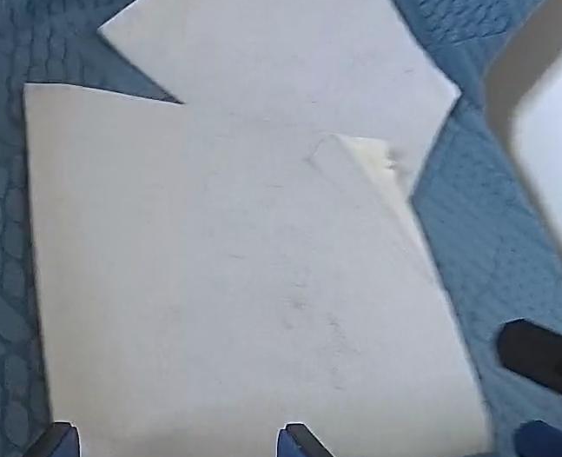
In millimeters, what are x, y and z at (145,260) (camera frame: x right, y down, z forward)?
(-51, 12, 241)

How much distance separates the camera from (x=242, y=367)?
24.0cm

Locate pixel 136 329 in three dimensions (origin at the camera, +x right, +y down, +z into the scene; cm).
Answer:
(-5.1, 3.5, 22.3)

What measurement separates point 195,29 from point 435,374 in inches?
8.30

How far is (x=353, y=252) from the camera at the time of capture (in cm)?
30.7

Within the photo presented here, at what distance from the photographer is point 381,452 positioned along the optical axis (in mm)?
257

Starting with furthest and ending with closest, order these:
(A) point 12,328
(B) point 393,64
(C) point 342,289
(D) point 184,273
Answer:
(B) point 393,64 > (C) point 342,289 > (D) point 184,273 > (A) point 12,328

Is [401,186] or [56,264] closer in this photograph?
[56,264]

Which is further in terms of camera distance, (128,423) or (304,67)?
(304,67)

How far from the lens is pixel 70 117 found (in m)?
0.258

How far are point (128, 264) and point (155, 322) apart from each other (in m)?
0.024

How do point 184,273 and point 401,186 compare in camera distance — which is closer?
point 184,273

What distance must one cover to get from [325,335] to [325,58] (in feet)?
0.590

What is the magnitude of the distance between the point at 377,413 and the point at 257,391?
60 millimetres

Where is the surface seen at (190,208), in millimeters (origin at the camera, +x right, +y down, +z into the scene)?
(-37, -9, 267)

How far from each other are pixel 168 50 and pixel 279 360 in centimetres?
16.3

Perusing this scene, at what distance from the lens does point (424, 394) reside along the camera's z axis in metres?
0.287

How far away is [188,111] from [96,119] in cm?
4.8

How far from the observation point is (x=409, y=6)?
17.29 inches

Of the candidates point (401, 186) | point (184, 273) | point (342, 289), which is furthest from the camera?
point (401, 186)

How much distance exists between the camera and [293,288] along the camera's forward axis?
275 millimetres

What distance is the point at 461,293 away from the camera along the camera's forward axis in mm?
345

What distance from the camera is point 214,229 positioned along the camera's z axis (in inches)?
10.53
